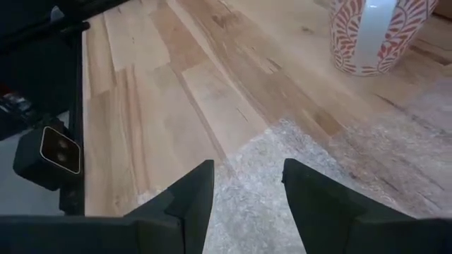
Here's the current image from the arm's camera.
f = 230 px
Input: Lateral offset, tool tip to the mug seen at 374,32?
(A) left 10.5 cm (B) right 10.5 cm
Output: B
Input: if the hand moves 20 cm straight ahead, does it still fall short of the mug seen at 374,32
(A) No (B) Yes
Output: A
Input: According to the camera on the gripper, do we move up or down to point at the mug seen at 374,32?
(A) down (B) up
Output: B
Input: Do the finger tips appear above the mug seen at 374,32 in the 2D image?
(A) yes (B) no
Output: B
